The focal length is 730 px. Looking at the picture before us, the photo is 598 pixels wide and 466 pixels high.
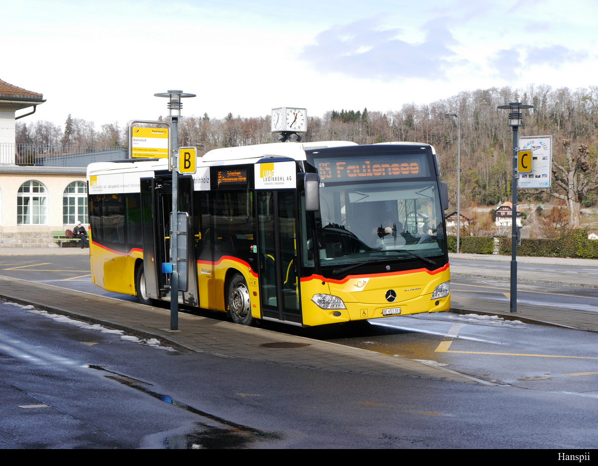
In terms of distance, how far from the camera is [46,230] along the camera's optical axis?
43.1 m

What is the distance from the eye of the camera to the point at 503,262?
117 feet

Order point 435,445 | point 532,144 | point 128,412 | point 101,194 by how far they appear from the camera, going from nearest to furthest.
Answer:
1. point 435,445
2. point 128,412
3. point 532,144
4. point 101,194

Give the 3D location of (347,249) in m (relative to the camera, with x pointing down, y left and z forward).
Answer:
(0.25, -0.73, 11.09)

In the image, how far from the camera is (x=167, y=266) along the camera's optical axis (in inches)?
468

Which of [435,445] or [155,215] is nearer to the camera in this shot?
[435,445]

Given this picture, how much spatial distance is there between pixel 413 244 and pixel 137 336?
183 inches

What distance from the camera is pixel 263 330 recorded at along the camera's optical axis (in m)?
12.4

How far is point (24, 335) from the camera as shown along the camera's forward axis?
1155 centimetres

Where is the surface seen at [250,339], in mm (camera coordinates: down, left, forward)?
(1658, 750, 11344)

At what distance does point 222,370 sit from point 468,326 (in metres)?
5.73

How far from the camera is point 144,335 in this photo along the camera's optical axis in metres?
11.6

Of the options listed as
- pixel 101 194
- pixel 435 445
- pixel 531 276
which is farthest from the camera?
pixel 531 276

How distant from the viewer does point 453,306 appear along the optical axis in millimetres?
15602

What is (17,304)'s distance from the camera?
624 inches

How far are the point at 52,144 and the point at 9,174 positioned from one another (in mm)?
3387

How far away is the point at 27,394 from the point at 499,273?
72.1 ft

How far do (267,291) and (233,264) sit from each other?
3.58ft

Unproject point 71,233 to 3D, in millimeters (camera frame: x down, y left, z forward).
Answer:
(43, 13098, 41812)

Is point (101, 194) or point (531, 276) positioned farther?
point (531, 276)

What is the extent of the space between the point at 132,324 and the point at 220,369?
4.03 metres

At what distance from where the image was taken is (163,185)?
48.4ft

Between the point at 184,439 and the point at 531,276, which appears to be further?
the point at 531,276
